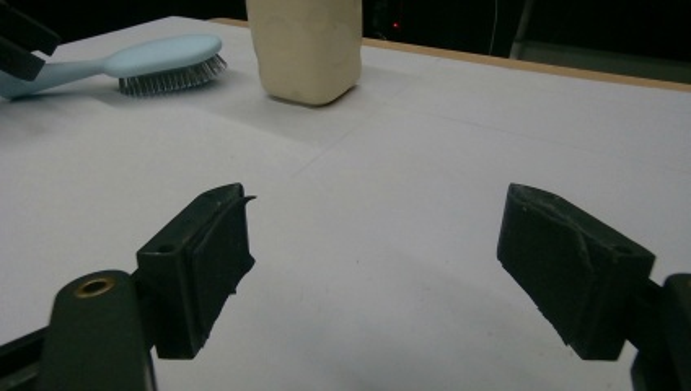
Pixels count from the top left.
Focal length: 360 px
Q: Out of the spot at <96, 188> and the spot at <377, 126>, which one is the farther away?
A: Looks like the spot at <377, 126>.
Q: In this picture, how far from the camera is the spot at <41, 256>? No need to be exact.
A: Its depth is about 19 centimeters.
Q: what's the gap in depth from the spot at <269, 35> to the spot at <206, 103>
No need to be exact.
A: 5 centimeters.
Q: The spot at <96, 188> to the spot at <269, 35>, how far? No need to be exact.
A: Somewhere around 18 centimeters.
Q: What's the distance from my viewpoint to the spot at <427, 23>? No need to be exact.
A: Looks like 180 centimeters.
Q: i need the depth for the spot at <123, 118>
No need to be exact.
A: Around 32 centimeters.
